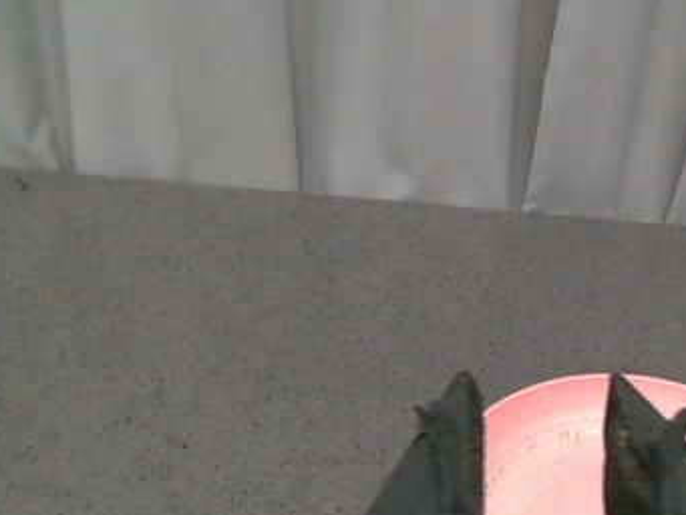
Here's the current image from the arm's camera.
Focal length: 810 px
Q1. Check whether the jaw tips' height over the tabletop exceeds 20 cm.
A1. Yep

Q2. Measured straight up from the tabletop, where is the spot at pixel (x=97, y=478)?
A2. 0.0 cm

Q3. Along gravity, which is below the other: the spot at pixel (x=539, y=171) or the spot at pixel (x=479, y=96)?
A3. The spot at pixel (x=539, y=171)

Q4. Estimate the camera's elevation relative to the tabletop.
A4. 35.8 cm

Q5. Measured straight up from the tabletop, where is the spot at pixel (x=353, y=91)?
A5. 9.6 cm

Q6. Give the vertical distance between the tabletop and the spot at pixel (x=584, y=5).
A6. 18.6 cm

